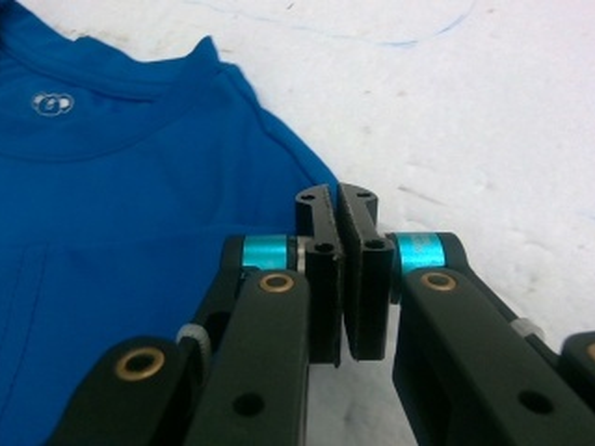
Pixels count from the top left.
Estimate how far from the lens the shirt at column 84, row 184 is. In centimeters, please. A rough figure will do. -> ~14 cm
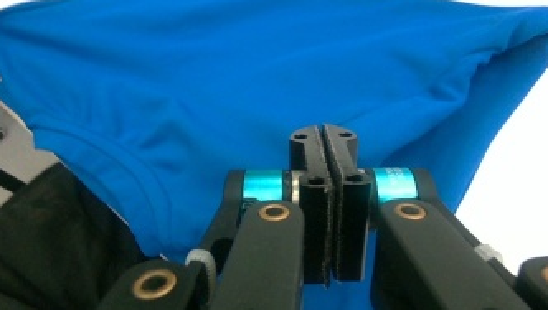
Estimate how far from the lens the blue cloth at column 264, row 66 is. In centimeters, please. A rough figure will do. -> ~22 cm
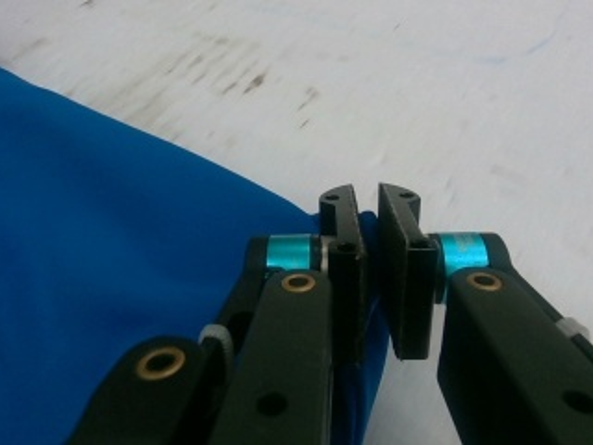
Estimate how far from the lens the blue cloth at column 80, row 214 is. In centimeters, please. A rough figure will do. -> ~17 cm
